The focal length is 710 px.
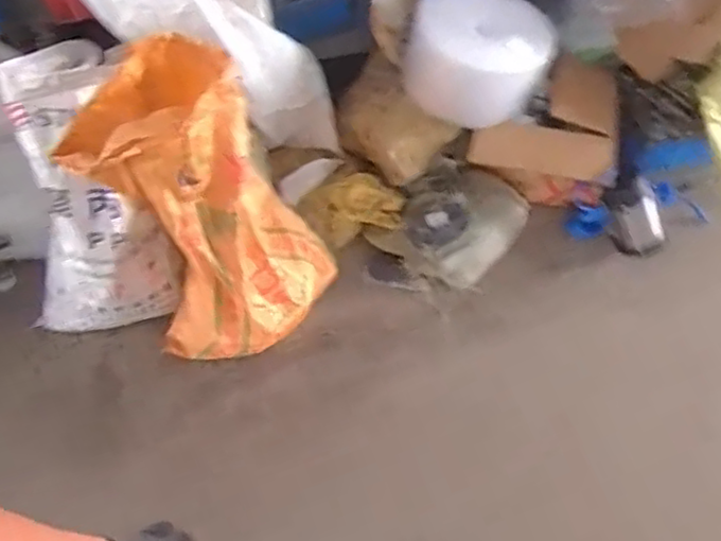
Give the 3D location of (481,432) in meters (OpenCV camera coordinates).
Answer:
(0.276, 0.368, 1.610)

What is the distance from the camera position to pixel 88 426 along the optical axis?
1707 millimetres

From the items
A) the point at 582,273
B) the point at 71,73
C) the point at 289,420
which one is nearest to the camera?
the point at 71,73

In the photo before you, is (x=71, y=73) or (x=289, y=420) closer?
(x=71, y=73)

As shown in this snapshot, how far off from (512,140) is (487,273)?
363 mm

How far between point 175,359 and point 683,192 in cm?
154.5

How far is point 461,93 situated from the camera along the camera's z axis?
5.816 ft

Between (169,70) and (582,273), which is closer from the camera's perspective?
(169,70)

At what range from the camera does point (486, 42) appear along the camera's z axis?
1615 millimetres

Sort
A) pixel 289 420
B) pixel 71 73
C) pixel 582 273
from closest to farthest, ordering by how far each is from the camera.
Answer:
pixel 71 73 → pixel 289 420 → pixel 582 273

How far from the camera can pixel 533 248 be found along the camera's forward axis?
78.72 inches

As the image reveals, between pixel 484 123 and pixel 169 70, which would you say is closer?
pixel 169 70

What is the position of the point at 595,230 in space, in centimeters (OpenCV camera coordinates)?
(66.6, -11.3, 200.8)

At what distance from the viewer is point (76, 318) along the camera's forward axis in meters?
1.753

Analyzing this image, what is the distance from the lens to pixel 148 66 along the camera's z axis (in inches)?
55.86

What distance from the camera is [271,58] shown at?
1.744 metres

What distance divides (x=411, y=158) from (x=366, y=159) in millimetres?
143

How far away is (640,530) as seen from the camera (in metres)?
1.482

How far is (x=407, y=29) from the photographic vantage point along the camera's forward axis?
183.0cm

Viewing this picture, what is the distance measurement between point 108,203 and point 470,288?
926mm

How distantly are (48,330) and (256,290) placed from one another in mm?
622

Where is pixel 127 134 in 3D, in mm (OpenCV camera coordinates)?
(-400, -234, 1219)

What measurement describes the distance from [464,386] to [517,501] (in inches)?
11.27
